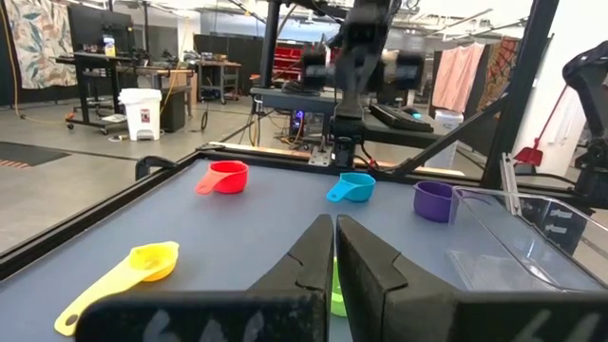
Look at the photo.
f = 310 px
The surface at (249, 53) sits 551 centimetres from the camera.
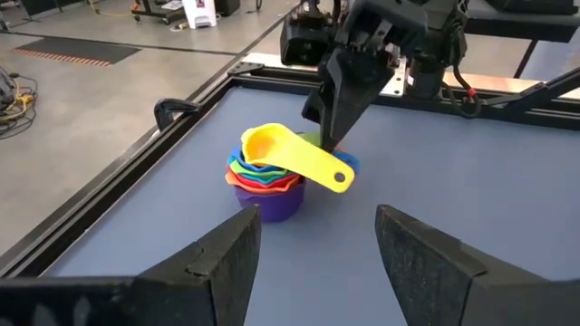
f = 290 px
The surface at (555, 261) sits 29 centimetres from the camera.
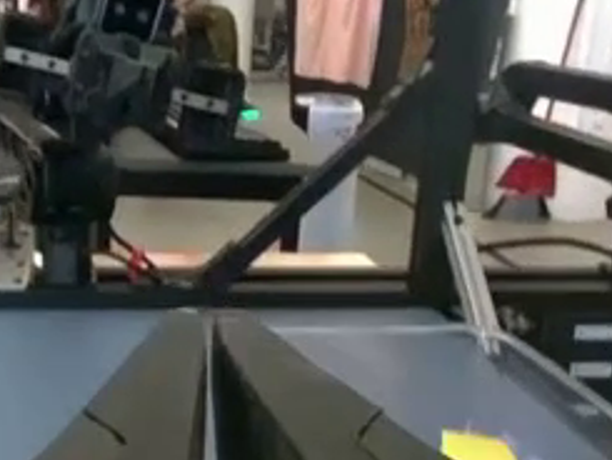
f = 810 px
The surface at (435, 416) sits 62 centimetres from the camera.
